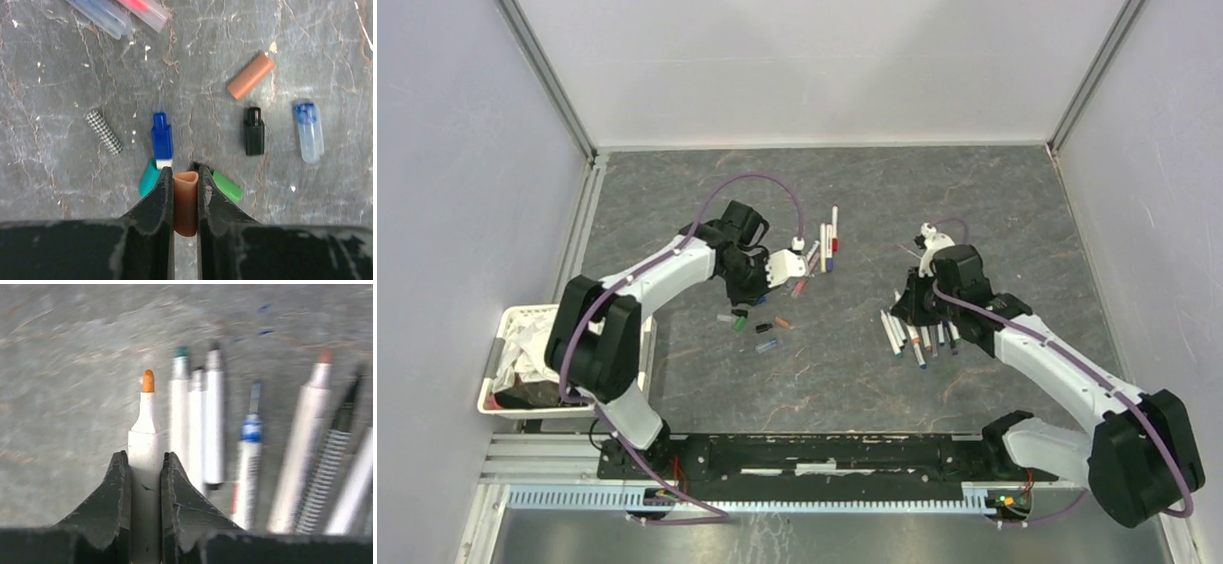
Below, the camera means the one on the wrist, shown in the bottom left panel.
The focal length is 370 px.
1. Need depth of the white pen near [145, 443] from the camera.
118 mm.
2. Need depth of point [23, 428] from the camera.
261 mm.
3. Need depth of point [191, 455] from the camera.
224 mm.
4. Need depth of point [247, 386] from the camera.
217 mm.
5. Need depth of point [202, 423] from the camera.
221 mm.
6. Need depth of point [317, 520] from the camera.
216 mm.
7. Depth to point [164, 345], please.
225 mm.
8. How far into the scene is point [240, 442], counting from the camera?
222 mm.
